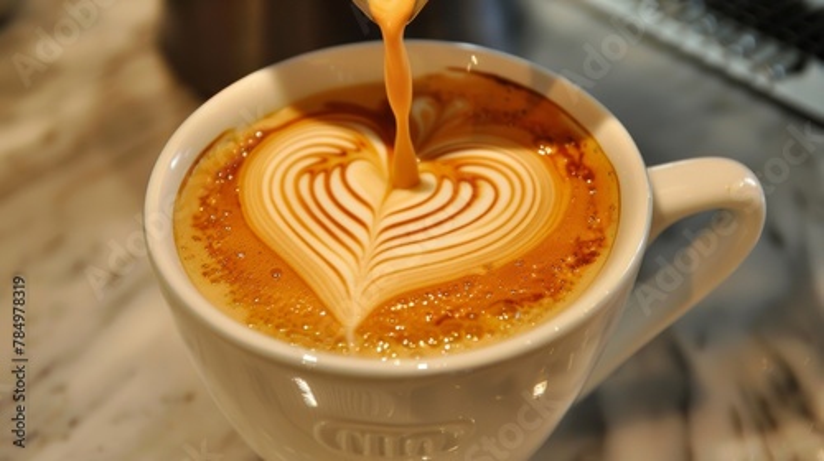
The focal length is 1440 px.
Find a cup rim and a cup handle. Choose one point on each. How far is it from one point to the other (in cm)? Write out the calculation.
Cup rim: at (421, 366), depth ≈ 24.2 cm
Cup handle: at (694, 252), depth ≈ 29.3 cm
Offset in the image plane ≈ 5.9 cm
Depth offset = 29.3 - 24.2 = 5.1 cm
Total distance = √(offset in the image plane² + depth offset²) = √(5.9² + 5.1²) = 7.8 cm
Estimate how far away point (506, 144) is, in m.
0.297
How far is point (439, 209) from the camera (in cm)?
28.2
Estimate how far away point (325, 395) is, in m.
0.247
